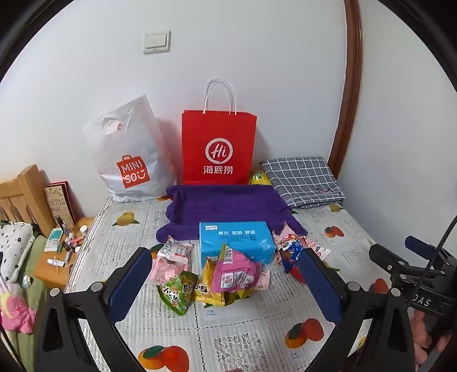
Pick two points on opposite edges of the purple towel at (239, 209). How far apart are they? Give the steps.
Actual size ~ 35.1 cm
Edges: (165, 214), (288, 207)
Size in the image = sqrt((288 - 165)**2 + (214 - 207)**2) = 123 px
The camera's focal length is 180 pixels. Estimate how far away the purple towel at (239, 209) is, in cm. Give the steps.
Depth = focal length * actual size / size in the image = 180 * 35.1 / 123 = 51.4 cm
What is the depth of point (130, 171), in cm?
47.3
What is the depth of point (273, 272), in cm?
35.0
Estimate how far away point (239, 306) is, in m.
0.276
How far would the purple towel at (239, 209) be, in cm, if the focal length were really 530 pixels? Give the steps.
Depth = focal length * actual size / size in the image = 530 * 35.1 / 123 = 151.2 cm
